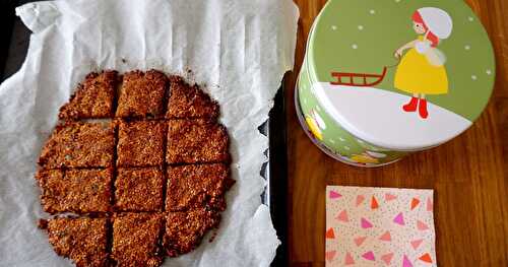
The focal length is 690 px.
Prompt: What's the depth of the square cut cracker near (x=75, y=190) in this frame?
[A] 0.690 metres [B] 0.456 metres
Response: A

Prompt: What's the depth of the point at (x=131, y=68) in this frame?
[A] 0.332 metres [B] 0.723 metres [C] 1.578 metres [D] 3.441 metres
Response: B

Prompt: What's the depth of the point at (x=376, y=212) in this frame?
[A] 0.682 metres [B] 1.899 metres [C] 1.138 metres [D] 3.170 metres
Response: A

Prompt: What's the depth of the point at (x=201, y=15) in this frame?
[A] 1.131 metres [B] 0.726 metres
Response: B

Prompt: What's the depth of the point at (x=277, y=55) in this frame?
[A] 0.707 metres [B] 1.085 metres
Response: A

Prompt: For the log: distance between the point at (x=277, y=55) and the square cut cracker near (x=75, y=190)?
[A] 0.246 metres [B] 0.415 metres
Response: A

